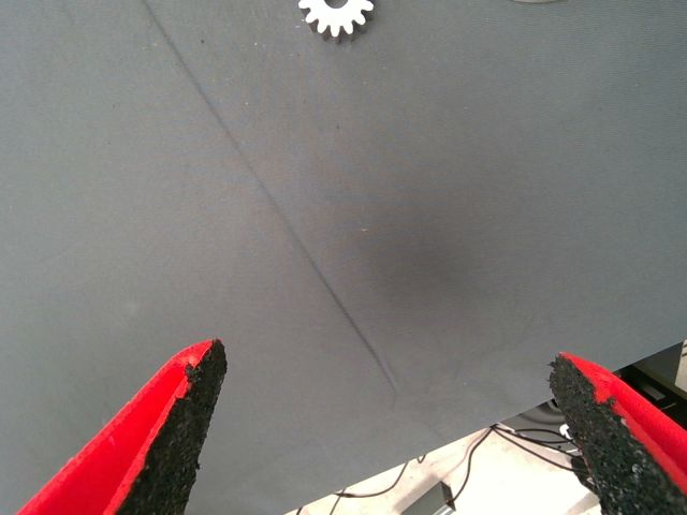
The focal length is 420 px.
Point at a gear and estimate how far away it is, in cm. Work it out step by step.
Pixel: (335, 18)
Edge pixels: (305, 18), (365, 18)
Span in the image = 365 - 305 = 60 px
Physical span ≈ 3.3 cm
Distance = focal length * physical span / span in the image = 420 * 3.3 / 60 = 23.1 cm
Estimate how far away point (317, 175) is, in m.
0.272
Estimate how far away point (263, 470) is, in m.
0.345
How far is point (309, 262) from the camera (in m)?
0.290
